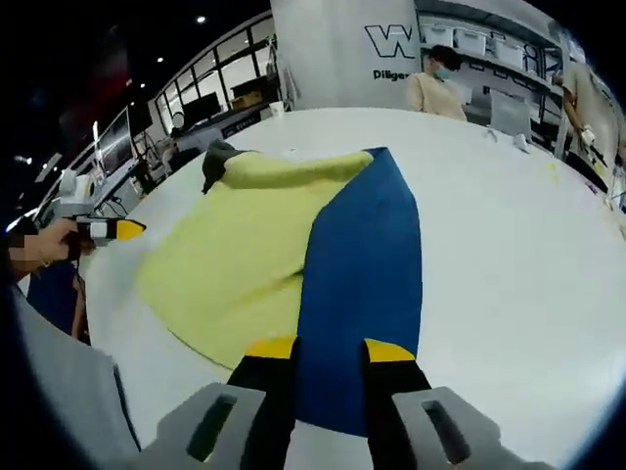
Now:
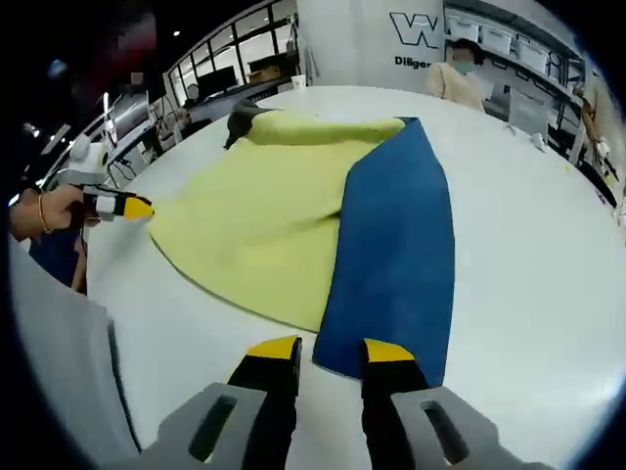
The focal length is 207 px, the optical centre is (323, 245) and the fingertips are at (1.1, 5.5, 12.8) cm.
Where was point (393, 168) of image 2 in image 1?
[361, 208]
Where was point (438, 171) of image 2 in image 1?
[408, 206]
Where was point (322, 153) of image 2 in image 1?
[292, 198]
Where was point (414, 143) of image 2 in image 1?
[383, 177]
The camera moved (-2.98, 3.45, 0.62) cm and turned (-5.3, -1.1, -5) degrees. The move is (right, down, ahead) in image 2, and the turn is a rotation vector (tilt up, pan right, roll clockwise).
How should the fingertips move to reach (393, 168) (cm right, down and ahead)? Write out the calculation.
Same point in image 1: (361, 208)
Lens distortion: too large to triangulate
Depth ≈ 21.3 cm
Right of the camera ≈ 7.9 cm
Down from the camera ≈ -8.6 cm
Offset = (right, down, depth) − fingertips = (7.9, -8.6, 21.3) − (1.1, 5.5, 12.8) = (6.8, -14.1, 8.5) cm
Would the fingertips close on that exact spot? no
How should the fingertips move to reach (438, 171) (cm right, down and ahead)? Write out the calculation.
Same point in image 1: (408, 206)
Lens distortion: too large to triangulate
Depth ≈ 21.8 cm
Right of the camera ≈ 14.3 cm
Down from the camera ≈ -9.2 cm
Offset = (right, down, depth) − fingertips = (14.3, -9.2, 21.8) − (1.1, 5.5, 12.8) = (13.2, -14.7, 9.0) cm
Would the fingertips close on that exact spot? no
